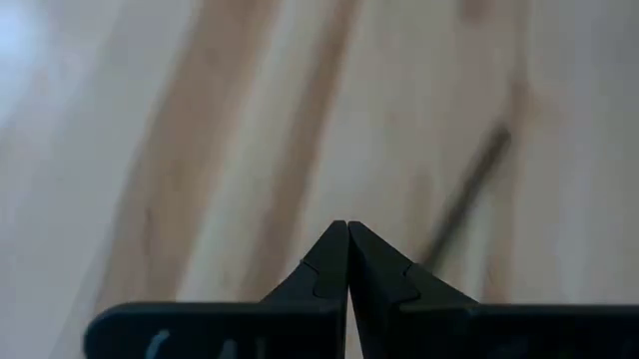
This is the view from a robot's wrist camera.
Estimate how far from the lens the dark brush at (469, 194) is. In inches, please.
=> 6 in.
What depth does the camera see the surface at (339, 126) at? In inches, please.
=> 7 in.
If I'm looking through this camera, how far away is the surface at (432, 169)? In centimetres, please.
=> 16 cm.
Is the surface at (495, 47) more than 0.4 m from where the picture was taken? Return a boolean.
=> False
